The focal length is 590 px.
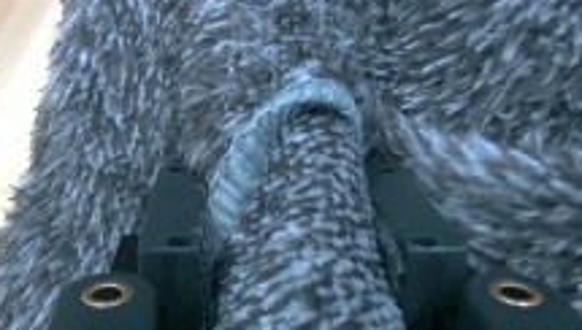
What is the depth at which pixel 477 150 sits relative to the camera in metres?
0.11

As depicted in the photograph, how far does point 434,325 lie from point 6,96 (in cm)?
14.0

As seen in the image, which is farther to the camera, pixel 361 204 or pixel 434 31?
pixel 434 31

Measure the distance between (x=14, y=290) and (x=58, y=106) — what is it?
3.7 cm

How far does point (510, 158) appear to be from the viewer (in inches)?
4.22

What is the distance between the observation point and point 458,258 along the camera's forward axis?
3.20 inches

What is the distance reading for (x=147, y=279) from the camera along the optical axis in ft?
0.26

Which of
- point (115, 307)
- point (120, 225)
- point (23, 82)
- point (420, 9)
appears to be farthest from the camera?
point (23, 82)

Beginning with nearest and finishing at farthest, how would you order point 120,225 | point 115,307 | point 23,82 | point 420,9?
point 115,307, point 120,225, point 420,9, point 23,82

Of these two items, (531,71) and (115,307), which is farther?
(531,71)

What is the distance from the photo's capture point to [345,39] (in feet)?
0.37

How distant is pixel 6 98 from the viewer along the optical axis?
0.544ft

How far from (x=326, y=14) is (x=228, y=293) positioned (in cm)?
5.8

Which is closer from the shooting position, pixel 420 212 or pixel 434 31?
pixel 420 212

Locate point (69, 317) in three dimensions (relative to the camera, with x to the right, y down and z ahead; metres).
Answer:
(-0.027, 0.019, 0.068)

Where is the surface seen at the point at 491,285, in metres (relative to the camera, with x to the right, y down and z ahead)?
(0.026, 0.016, 0.078)

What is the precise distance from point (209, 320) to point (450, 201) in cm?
4.9

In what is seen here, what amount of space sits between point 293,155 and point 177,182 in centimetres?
2.0

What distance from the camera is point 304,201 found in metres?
0.09

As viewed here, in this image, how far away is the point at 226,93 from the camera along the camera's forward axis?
103 millimetres

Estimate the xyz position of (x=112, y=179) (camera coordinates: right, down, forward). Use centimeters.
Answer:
(-3.3, 0.3, 10.6)

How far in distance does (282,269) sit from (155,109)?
4.8 centimetres

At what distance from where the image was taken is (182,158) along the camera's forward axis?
10.2cm
